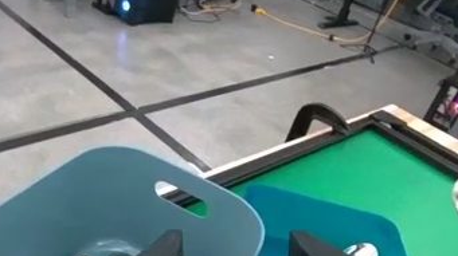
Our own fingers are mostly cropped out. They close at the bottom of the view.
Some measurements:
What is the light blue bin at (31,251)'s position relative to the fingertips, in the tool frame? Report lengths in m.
0.154 to the left / 0.135 down / 0.233 forward
